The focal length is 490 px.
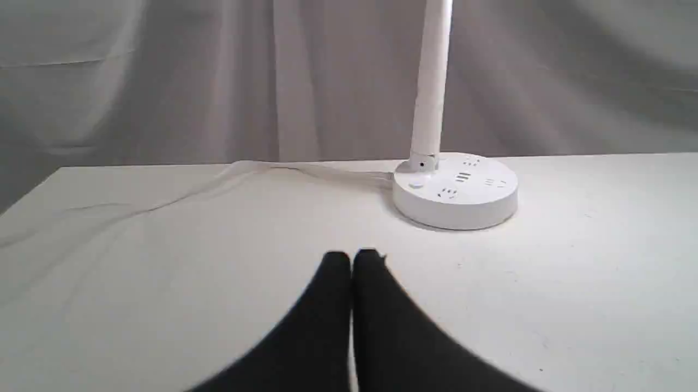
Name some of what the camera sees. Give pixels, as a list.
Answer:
- white cord [218,177]

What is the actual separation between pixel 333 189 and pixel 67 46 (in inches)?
47.26

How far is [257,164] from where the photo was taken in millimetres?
710

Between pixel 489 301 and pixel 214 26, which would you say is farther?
pixel 214 26

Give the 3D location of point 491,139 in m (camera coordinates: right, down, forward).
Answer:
(0.452, -0.086, 1.507)

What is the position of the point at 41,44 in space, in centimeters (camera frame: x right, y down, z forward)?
(-88.7, -36.0, 145.6)

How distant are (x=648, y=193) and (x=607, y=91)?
0.986 meters

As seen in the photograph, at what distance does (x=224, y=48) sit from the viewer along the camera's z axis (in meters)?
1.422

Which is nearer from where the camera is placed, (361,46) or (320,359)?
(320,359)

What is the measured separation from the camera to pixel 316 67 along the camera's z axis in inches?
56.23

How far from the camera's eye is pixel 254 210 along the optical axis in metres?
0.589

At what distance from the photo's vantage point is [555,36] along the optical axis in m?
1.410

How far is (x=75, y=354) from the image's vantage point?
1.270 feet

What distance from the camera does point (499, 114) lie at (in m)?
1.485

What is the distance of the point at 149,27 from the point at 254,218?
1059mm

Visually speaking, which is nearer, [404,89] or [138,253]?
[138,253]

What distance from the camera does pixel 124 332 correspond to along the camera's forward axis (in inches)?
16.04

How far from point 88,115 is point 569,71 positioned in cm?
144.5
